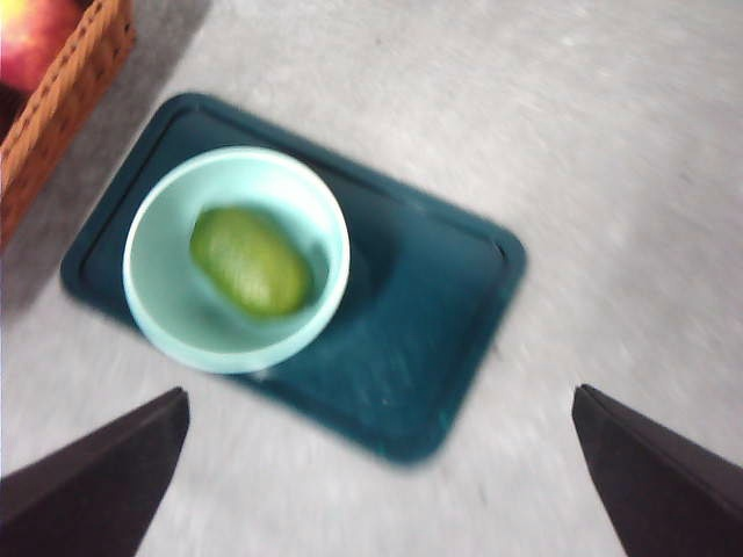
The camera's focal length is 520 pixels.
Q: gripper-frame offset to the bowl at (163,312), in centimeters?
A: Using the gripper's own axes, the move from the fingertips to the bowl at (163,312) is 11.8 cm to the left, 4.9 cm down and 15.3 cm forward.
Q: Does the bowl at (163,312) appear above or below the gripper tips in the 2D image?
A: In the 2D image, the bowl at (163,312) is above the gripper tips.
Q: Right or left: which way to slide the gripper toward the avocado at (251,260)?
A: My answer: left.
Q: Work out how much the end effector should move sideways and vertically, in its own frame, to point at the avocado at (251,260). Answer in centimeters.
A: It's 7.0 cm to the left and 2.1 cm down in the gripper's frame.
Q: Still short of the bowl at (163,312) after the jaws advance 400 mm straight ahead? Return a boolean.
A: false
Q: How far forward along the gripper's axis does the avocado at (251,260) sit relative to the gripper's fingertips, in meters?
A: About 0.161 m.
